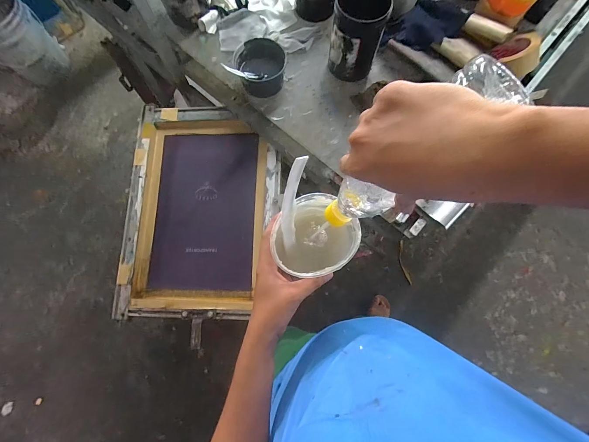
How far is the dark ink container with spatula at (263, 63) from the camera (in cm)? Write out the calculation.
Edges: (259, 38), (259, 98)
Real size ≈ 13.6 cm
Size in pixels = 98 - 38 = 60 px
Focal length ≈ 280 px
Depth = focal length · real size / size in pixels = 280 · 13.6 / 60 = 63.5 cm
